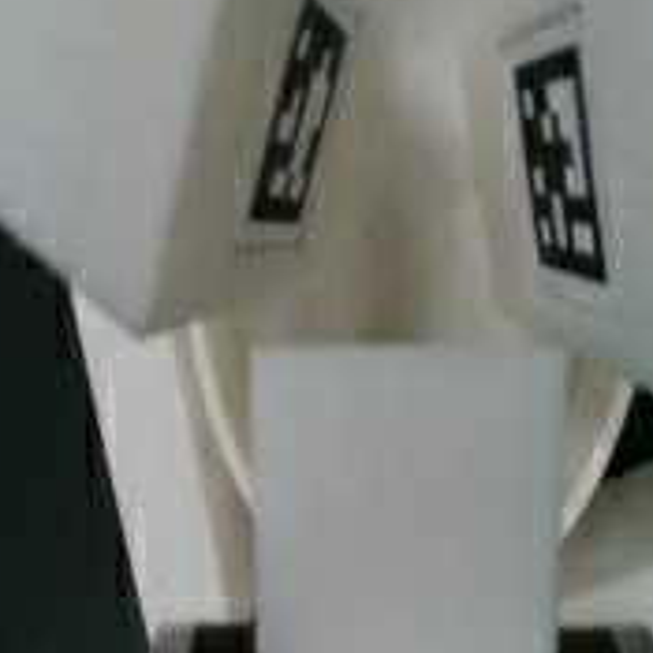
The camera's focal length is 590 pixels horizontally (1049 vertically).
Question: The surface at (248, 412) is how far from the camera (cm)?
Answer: Around 14.3 cm.

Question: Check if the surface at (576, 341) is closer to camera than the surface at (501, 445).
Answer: Nope

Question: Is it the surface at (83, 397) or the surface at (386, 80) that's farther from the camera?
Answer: The more distant is the surface at (83, 397).

